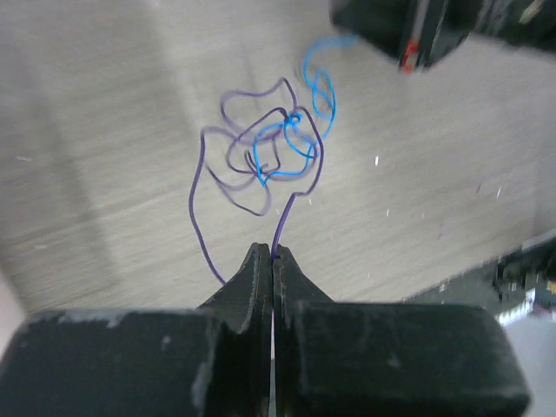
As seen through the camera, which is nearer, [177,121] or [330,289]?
[177,121]

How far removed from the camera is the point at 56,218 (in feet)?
0.892

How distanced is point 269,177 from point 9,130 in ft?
0.662

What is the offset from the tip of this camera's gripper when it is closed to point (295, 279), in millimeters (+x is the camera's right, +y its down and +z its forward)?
(8, 2, -48)

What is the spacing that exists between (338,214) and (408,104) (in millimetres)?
129

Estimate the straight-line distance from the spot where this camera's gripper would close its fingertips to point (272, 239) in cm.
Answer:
18.9

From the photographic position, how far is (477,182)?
39.8cm

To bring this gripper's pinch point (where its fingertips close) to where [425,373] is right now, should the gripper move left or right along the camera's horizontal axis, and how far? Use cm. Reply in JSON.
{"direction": "right", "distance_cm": 1.7}

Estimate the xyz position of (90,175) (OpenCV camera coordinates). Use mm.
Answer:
(-150, -27, 269)

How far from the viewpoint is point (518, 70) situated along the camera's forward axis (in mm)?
362

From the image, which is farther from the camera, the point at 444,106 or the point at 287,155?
the point at 444,106

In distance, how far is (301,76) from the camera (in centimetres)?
29.4

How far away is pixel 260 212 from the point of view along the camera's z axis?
12.83 inches

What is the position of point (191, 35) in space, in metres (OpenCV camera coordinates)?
(-0.067, -0.134, 0.258)

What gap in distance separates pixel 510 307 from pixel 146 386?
60.1 cm

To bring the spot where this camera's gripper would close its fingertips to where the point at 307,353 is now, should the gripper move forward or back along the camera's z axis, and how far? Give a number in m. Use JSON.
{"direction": "back", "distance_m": 0.117}

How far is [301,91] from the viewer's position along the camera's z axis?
0.980 feet

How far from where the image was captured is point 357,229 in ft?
1.207

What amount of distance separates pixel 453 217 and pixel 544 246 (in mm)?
180

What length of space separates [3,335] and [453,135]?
1.421 ft

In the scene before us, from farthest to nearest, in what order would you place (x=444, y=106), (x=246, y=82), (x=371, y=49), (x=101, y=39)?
1. (x=444, y=106)
2. (x=371, y=49)
3. (x=246, y=82)
4. (x=101, y=39)

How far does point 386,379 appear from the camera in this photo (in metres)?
0.030

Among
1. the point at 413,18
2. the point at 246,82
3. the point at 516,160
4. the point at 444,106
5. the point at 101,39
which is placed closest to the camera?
the point at 413,18

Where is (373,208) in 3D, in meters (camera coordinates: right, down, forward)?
(0.102, -0.002, 0.365)

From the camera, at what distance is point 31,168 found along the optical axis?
0.255 m

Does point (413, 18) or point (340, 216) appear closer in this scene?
point (413, 18)

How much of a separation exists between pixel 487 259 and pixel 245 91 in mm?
385
